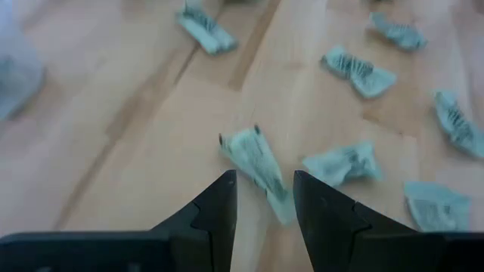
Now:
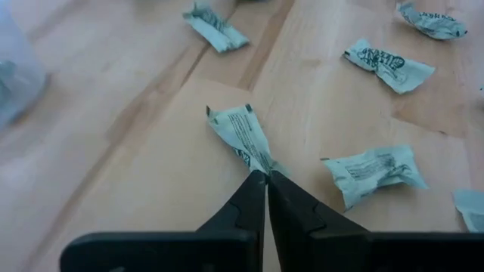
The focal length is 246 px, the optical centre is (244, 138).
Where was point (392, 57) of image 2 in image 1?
[362, 64]
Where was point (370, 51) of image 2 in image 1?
[344, 58]
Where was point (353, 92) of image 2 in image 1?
[328, 95]
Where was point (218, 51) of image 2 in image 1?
[209, 52]
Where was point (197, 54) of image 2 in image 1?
[188, 54]
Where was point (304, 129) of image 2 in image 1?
[285, 127]
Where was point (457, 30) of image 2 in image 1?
[418, 41]
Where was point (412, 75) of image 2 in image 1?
[378, 81]
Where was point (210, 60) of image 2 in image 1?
[201, 60]
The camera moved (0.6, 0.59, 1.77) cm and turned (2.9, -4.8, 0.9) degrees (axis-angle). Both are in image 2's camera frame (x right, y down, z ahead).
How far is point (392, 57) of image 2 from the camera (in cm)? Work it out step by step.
In image 1: (362, 64)
Lens distortion: small
Corrected for the turn = (362, 64) rotated by (-2.9, 4.8, -0.9) degrees = (385, 72)
Disparity in y = 72 - 57 = 15 px
Pixels from centre = 72 - 138 = -66 px
Depth = (focal length * move down - pixels from centre * move ahead) / disparity = (246 * 0.59 - (-66) * 1.77) / 15 = (145.14 - (-116.82)) / 15 = 261.96 / 15 = 17.5 cm
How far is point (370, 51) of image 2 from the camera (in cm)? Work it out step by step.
In image 1: (344, 58)
Lens distortion: small
Corrected for the turn = (344, 58) rotated by (-2.9, 4.8, -0.9) degrees = (366, 67)
Disparity in y = 67 - 51 = 16 px
Pixels from centre = 67 - 138 = -71 px
Depth = (focal length * move down - pixels from centre * move ahead) / disparity = (246 * 0.59 - (-71) * 1.77) / 16 = (145.14 - (-125.67)) / 16 = 270.81 / 16 = 16.9 cm
